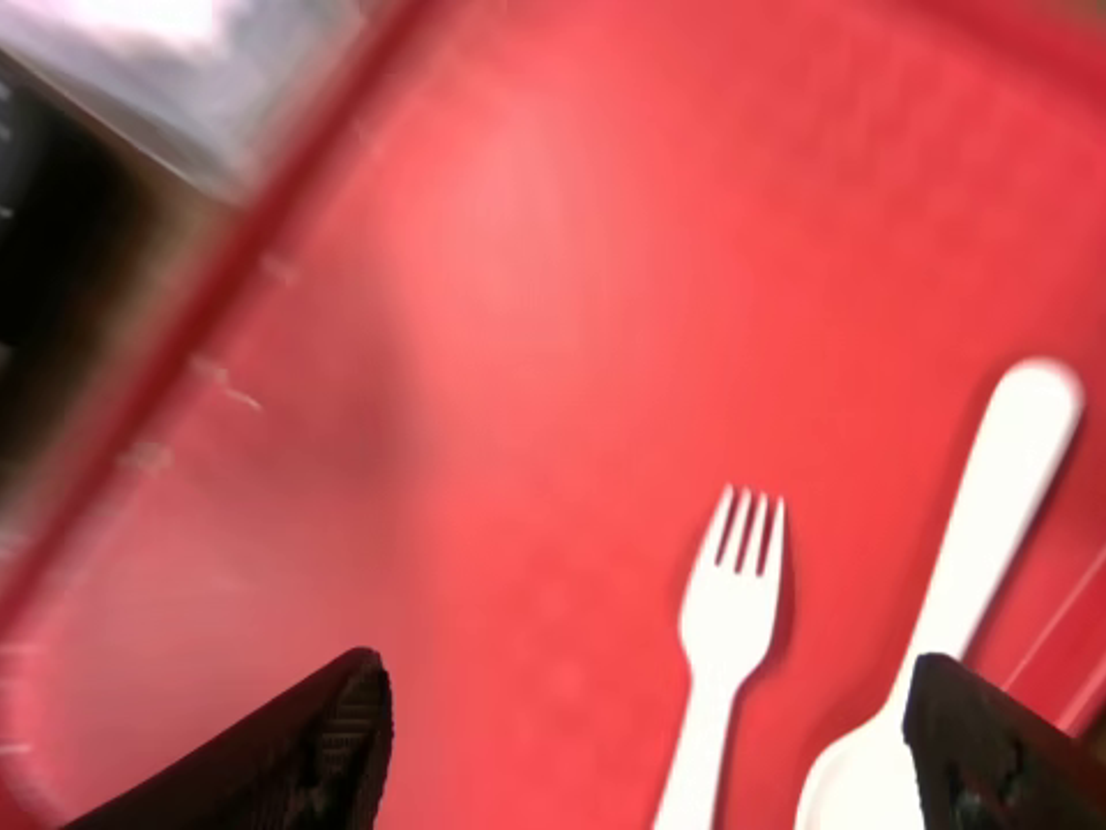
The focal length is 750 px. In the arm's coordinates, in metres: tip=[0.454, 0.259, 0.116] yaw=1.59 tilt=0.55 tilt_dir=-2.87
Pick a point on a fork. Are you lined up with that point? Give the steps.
Fork: pixel (729, 612)
Spot straight below the gripper: (711, 580)
Offset right in the image ~ 0.005 m
Offset up in the image ~ -0.009 m
Image right, in the arm's axes = (cos(yaw), sin(yaw)) = (cos(1.59), sin(1.59)) = (-0.019, 1.000)
Image up, in the arm's axes = (-sin(yaw), cos(yaw)) = (-1.000, -0.019)
Move = offset right * image right + offset up * image up = 0.005 * (-0.019, 1.000) + (-0.009) * (-1.000, -0.019) = (0.009, 0.005) m
Goal = tip + move = (0.454, 0.259) + (0.009, 0.005) = (0.463, 0.264) m
Length of the move = sqrt(0.009**2 + 0.005**2) = 0.010 m
Lined up (within 0.02 m)? 0.010 < 0.02, so yes
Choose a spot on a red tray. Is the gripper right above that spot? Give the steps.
Red tray: pixel (662, 250)
Spot straight below the gripper: (711, 580)
Offset right in the image ~ -0.016 m
Offset up in the image ~ 0.099 m
Image right, in the arm's axes = (cos(yaw), sin(yaw)) = (cos(1.59), sin(1.59)) = (-0.019, 1.000)
Image up, in the arm's axes = (-sin(yaw), cos(yaw)) = (-1.000, -0.019)
Move = offset right * image right + offset up * image up = -0.016 * (-0.019, 1.000) + 0.099 * (-1.000, -0.019) = (-0.099, -0.018) m
Goal = tip + move = (0.454, 0.259) + (-0.099, -0.018) = (0.355, 0.241) m
Length of the move = sqrt((-0.099)**2 + (-0.018)**2) = 0.101 m
Lined up (within 0.02 m)? 0.101 >= 0.02, so no
